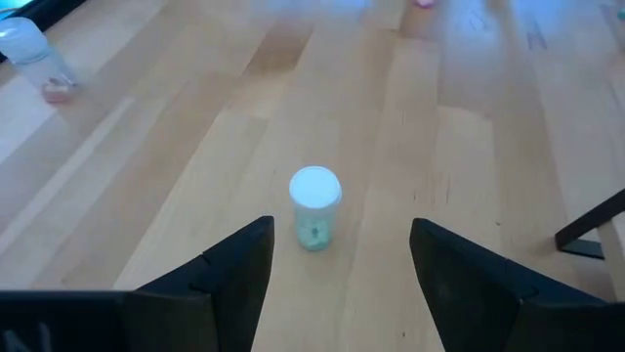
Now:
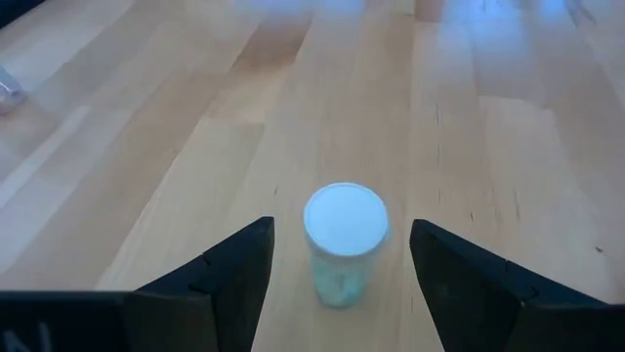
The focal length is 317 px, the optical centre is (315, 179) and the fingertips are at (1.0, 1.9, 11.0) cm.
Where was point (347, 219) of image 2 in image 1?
[315, 189]
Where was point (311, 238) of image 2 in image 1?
[294, 201]
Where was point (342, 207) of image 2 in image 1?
[313, 182]
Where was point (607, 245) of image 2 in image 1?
[505, 221]
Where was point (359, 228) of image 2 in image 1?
[322, 195]
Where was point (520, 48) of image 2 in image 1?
[480, 67]
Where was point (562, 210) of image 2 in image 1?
[480, 196]
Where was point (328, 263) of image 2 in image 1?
[306, 217]
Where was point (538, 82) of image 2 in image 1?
[487, 97]
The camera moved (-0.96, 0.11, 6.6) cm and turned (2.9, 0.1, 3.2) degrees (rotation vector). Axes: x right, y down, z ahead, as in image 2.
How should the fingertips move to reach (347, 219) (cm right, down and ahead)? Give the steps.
Match in image 1: (315, 189)
Lens distortion: small
Corrected for the turn = (315, 189) rotated by (-2.9, -0.1, -3.2) degrees = (315, 205)
Shift in x = 315 - 347 = -32 px
Pixels from centre = 315 - 315 = 0 px
Depth = (focal length · move right - pixels from centre · move ahead) / shift = (317 · (-0.96) - 0 · 6.6) / (-32) = (-304.32 - 0) / (-32) = -304.32 / (-32) = 9.5 cm
Right of the camera = (x - centre x) · depth / focal length = (347 - 315) · 9.5 / 317 = 1.0 cm
Down from the camera = (y - centre y) · depth / focal length = (219 - 179) · 9.5 / 317 = 1.2 cm
From the fingertips = (right, down, depth) - fingertips = (1.0, 1.2, 9.5) - (1.0, 1.9, 11.0) = (0.0, -0.7, -1.5) cm
Is that point where the fingertips would close? maybe
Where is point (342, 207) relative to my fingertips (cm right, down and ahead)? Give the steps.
Match in image 1: (313, 182)
Lens distortion: small
Corrected for the turn = (313, 182) rotated by (-2.9, -0.1, -3.2) degrees = (313, 198)
Shift in x = 313 - 342 = -29 px
Pixels from centre = 313 - 315 = -2 px
Depth = (focal length · move right - pixels from centre · move ahead) / shift = (317 · (-0.96) - (-2) · 6.6) / (-29) = (-304.32 - (-13.2)) / (-29) = -291.12 / (-29) = 10.0 cm
Right of the camera = (x - centre x) · depth / focal length = (342 - 315) · 10.0 / 317 = 0.9 cm
Down from the camera = (y - centre y) · depth / focal length = (207 - 179) · 10.0 / 317 = 0.9 cm
From the fingertips = (right, down, depth) - fingertips = (0.9, 0.9, 10.0) - (1.0, 1.9, 11.0) = (-0.1, -1.0, -1.0) cm
Is that point where the fingertips would close? maybe
